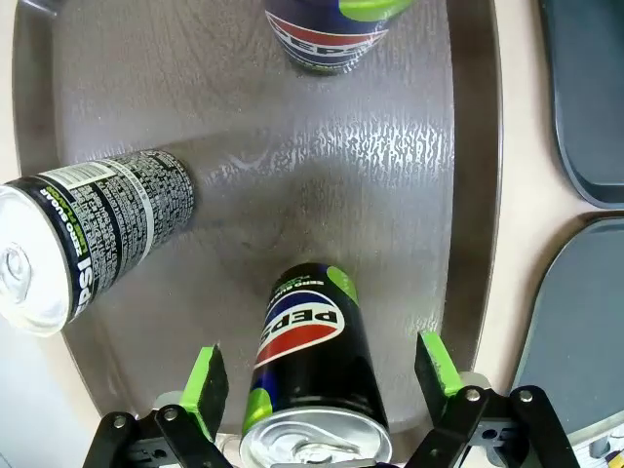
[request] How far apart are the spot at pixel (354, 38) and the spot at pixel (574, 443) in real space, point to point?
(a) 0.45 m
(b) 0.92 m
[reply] (a) 0.45 m
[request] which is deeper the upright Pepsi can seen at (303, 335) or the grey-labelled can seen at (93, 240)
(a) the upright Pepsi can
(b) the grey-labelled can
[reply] (a) the upright Pepsi can
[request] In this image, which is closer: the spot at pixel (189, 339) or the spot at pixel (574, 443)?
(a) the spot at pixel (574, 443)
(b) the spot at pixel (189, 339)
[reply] (b) the spot at pixel (189, 339)
